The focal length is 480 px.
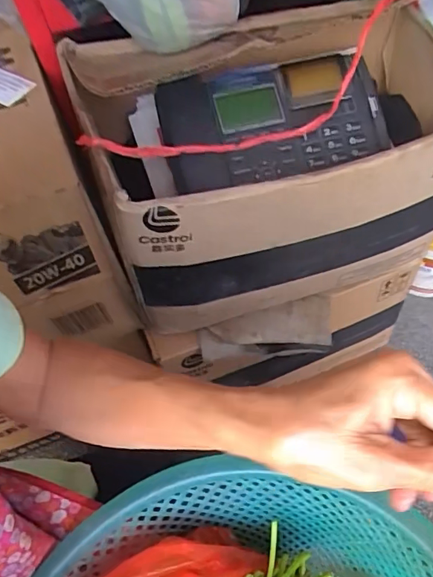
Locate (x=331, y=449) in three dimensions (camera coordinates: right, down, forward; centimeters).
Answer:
(5.3, 7.5, 20.3)

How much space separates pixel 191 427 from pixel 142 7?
40.8 cm

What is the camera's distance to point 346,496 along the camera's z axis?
0.297 meters

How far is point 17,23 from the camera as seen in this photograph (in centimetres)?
58.2

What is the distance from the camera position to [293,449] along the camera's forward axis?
0.211m

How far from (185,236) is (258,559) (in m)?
0.299

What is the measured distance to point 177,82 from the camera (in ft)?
1.722

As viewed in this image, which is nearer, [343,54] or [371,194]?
[371,194]

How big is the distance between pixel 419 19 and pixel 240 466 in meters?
0.518

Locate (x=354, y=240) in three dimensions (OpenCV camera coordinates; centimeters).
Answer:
(16.4, -5.1, 55.5)

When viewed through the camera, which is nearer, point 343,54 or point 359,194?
point 359,194

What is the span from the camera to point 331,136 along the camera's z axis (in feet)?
1.793

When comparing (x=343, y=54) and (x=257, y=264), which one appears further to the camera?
(x=343, y=54)

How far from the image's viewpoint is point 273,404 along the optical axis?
23.0cm

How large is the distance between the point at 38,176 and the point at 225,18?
24.0cm

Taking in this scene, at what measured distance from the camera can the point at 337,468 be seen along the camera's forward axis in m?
0.202

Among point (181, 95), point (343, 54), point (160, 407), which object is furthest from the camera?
point (343, 54)

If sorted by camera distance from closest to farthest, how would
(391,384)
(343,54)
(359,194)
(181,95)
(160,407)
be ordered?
(391,384) → (160,407) → (359,194) → (181,95) → (343,54)

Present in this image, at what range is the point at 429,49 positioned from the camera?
1.814 ft

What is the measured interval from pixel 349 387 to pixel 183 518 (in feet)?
0.732

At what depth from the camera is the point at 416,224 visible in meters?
0.585

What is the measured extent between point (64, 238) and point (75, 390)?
0.216 metres

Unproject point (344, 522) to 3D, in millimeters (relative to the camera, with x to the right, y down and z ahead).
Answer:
(97, 178, 324)
